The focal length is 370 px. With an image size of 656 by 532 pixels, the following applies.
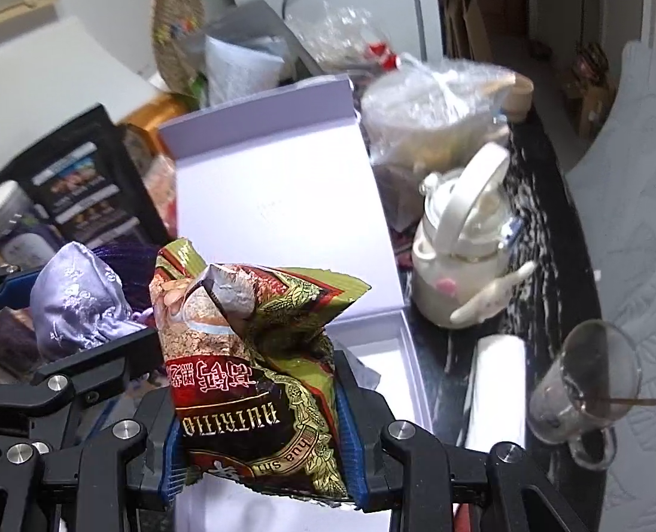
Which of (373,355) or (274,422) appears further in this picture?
(373,355)

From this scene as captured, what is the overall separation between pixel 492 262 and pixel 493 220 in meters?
0.039

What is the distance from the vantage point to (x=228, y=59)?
1.432ft

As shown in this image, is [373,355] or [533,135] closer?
[373,355]

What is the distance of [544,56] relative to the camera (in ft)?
7.843

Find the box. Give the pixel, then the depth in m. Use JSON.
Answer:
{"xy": [386, 362], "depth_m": 0.372}

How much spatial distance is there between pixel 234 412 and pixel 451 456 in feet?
0.164

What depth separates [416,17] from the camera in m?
0.726

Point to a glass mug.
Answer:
(583, 386)

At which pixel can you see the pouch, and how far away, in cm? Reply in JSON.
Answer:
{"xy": [75, 302], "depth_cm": 12.1}

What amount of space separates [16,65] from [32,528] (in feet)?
1.949

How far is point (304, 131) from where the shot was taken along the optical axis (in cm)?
40.1

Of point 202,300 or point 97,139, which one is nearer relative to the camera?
point 202,300

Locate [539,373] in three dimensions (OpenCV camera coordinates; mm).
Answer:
(231, 113, 337)

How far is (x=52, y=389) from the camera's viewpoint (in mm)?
85

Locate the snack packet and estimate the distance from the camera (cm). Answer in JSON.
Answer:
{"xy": [254, 362], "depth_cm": 8.3}

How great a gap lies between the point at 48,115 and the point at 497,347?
635 mm

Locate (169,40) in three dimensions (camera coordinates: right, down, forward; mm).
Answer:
(-239, -365, 470)

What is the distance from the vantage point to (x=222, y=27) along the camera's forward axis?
43.2 centimetres

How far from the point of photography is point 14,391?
0.257 feet

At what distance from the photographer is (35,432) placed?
0.234ft
